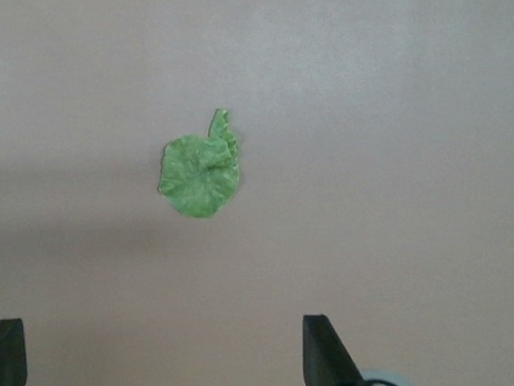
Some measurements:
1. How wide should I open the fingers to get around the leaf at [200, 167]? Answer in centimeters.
Something like 11.4 cm.
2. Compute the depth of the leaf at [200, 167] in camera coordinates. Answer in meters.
It's 0.625 m away.
